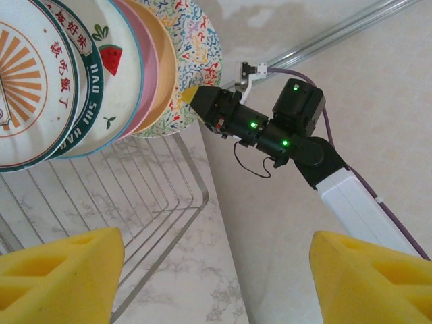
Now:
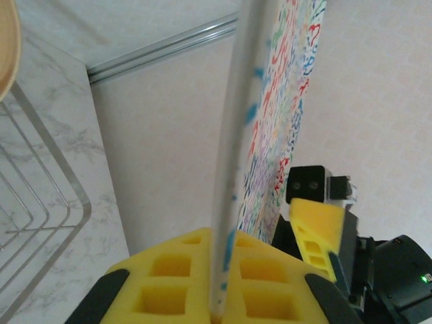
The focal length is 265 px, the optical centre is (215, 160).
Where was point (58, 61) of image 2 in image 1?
hidden
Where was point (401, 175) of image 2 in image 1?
out of view
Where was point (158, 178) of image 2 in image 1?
[253, 185]
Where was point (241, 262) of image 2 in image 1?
on the gripper
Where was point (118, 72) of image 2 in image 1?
hidden
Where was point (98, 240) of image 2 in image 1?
[207, 233]
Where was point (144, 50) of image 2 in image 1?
hidden
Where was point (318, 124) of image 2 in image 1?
[410, 124]
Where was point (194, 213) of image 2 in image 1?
[287, 216]
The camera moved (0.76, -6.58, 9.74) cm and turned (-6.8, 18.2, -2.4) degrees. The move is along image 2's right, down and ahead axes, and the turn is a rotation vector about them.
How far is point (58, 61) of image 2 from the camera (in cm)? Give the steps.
Match in image 1: hidden, so can't triangulate
Depth ~ 57.1 cm
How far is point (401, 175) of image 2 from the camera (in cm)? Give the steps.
Match in image 1: out of view, so can't triangulate
Depth ~ 57.4 cm
